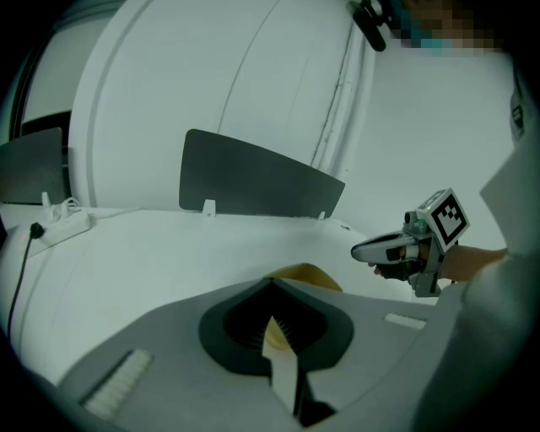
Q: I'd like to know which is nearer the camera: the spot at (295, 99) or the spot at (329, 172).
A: the spot at (295, 99)
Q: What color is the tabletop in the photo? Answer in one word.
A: White
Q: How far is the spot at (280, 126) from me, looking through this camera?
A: roughly 19.2 inches
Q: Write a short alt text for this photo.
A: A wide-angle view from a gripper over a white table, with a person's hand holding another device on the right.
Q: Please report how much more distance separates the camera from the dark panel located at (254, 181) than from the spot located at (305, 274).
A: roughly 6.4 inches
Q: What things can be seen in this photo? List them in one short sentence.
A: There are dark grey panels, a power strip with cables, a yellowish-brown object, a hand-held device with a black and white marker, and part of a person.
